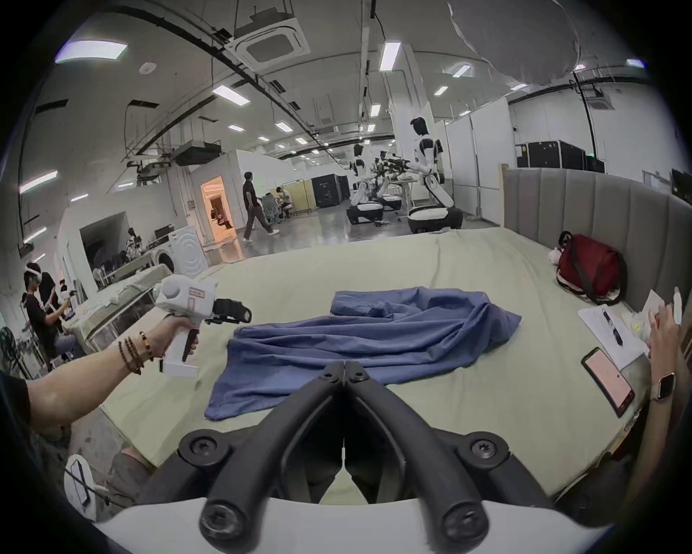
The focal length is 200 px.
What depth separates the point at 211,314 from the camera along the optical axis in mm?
333

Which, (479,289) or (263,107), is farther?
(263,107)

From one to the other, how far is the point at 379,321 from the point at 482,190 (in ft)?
10.77

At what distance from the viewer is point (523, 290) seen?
420 millimetres

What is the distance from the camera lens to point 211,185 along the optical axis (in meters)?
6.19

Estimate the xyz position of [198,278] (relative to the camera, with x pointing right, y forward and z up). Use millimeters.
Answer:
(-918, 1063, -10)

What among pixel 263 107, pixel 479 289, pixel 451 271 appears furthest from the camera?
pixel 263 107

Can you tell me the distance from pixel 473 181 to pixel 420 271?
3.21 meters

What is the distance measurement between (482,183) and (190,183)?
355.83 inches

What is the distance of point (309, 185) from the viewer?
7477 millimetres

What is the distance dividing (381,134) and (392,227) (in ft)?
19.67

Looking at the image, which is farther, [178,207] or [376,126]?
[376,126]

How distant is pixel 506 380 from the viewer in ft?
0.78

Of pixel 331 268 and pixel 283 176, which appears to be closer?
pixel 331 268

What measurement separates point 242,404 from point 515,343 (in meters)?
0.52

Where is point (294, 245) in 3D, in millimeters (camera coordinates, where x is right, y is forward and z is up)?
(-889, 3434, 544)

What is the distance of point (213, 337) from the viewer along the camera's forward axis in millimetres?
485

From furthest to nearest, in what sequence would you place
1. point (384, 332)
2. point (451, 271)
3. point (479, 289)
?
point (451, 271) > point (479, 289) > point (384, 332)

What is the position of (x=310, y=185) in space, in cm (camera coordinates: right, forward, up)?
(-139.2, 749.2, 363.9)

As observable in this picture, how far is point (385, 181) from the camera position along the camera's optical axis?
4452 millimetres

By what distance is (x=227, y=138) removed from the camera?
252.22 inches

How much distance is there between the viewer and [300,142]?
708.4 centimetres

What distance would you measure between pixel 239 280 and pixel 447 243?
98.0 cm
